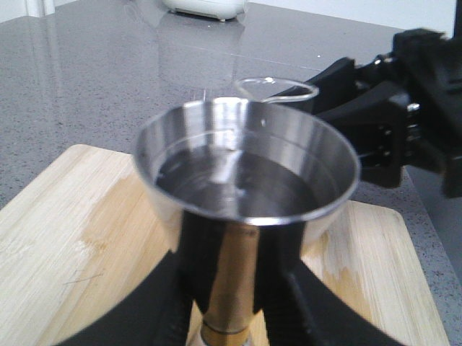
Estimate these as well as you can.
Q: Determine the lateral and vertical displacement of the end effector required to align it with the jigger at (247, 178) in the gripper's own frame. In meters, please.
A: Right: 0.005 meters, up: 0.031 meters
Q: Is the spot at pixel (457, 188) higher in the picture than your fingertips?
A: Yes
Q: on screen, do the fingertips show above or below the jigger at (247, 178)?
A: Below
